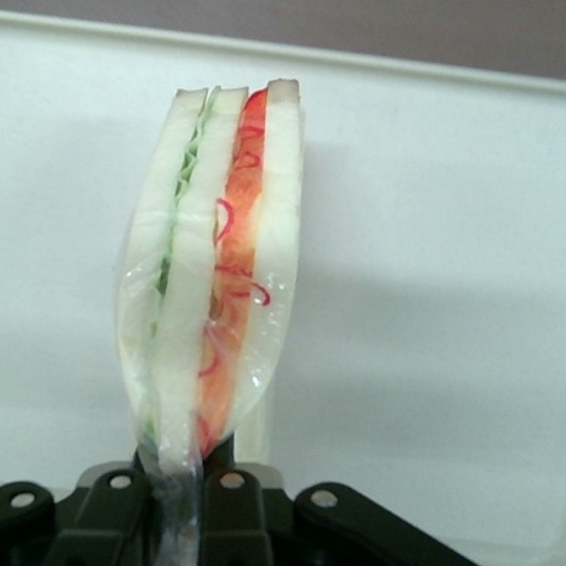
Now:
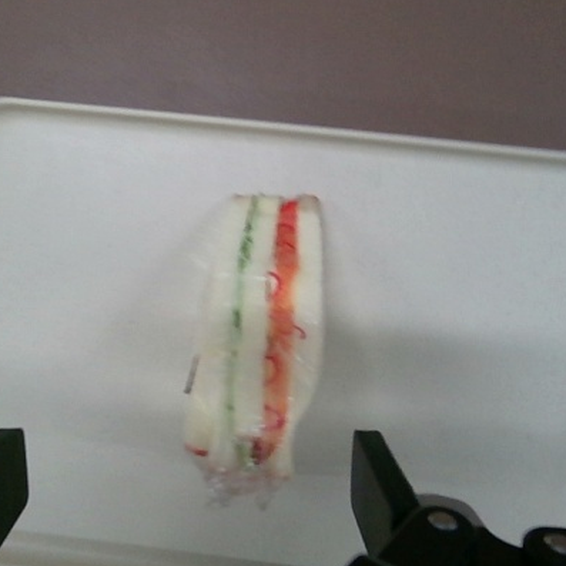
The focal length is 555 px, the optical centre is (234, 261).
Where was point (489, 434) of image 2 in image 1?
[497, 387]
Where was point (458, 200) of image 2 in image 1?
[479, 138]
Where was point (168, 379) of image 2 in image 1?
hidden
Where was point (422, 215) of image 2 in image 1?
[440, 154]
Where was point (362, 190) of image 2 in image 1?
[376, 125]
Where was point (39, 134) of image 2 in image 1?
[18, 54]
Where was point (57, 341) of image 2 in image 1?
[42, 284]
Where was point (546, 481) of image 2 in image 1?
[552, 435]
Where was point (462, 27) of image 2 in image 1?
out of view
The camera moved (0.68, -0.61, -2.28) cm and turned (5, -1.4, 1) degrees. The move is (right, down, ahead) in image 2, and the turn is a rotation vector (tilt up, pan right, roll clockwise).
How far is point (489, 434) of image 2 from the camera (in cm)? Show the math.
Match in image 1: (497, 387)
Lens distortion: small
Without the rotation = (497, 387) rotated by (-5, 1.4, -1) degrees = (523, 436)
Parallax in x = 523 - 489 = 34 px
Pixels from centre = 523 - 234 = 289 px
Depth = (focal length * move right - pixels from centre * move ahead) / parallax = (555 * 0.68 - 289 * (-2.28)) / 34 = (377.4 - (-658.92)) / 34 = 1036.32 / 34 = 30.5 cm
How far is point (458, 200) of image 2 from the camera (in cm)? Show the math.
Match in image 1: (479, 138)
Lens distortion: small
Without the rotation = (479, 138) rotated by (-5, 1.4, -1) degrees = (490, 183)
Parallax in x = 490 - 458 = 32 px
Pixels from centre = 490 - 234 = 256 px
Depth = (focal length * move right - pixels from centre * move ahead) / parallax = (555 * 0.68 - 256 * (-2.28)) / 32 = (377.4 - (-583.68)) / 32 = 961.08 / 32 = 30.0 cm
